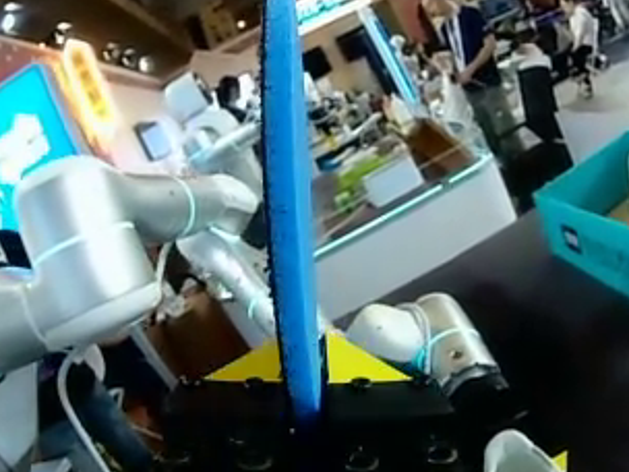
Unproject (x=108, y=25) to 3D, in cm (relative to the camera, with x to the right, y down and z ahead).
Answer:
(-299.3, -293.6, 523.1)

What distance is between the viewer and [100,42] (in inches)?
213.36

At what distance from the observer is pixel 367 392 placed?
9.0 centimetres

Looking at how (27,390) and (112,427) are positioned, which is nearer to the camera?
(27,390)

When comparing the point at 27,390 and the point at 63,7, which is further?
the point at 63,7

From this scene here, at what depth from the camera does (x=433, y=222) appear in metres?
1.49

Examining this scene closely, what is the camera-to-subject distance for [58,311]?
37.3 cm

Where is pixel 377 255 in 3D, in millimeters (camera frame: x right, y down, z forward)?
(217, 70, 1498)

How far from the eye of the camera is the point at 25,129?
1237mm

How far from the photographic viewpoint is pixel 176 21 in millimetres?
6362

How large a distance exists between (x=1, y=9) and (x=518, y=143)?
5.01 m

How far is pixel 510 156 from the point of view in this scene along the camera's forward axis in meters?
2.47

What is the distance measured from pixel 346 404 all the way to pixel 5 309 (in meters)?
0.44

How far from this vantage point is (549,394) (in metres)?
0.52

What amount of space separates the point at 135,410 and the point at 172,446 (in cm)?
266.6

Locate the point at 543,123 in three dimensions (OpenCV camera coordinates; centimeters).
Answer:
(124.5, -57.4, 207.2)

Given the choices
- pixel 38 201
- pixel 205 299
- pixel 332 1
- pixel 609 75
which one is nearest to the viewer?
pixel 38 201

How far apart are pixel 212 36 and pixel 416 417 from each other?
736.4 cm

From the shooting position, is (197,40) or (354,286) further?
(197,40)

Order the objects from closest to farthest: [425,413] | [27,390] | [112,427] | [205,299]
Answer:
1. [425,413]
2. [27,390]
3. [112,427]
4. [205,299]

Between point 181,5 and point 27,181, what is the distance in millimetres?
7137

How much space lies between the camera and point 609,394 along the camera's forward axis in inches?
17.60

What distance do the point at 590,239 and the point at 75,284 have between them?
729 millimetres
